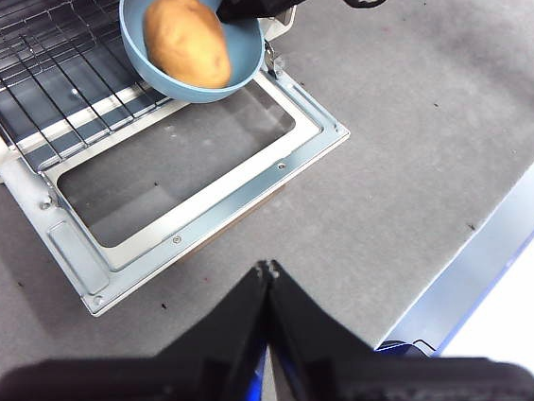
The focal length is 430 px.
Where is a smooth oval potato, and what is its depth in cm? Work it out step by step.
Pixel: (185, 41)
Opposite edges: (146, 49), (223, 33)
Apparent span = √((223 − 146)² + (49 − 33)²) = 79 px
Real span ≈ 7.2 cm
Distance from the camera = focal length × real span / apparent span = 430 × 7.2 / 79 = 39.2 cm
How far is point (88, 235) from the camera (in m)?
0.359
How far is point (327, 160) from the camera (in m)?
0.477
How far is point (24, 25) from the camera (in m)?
0.404
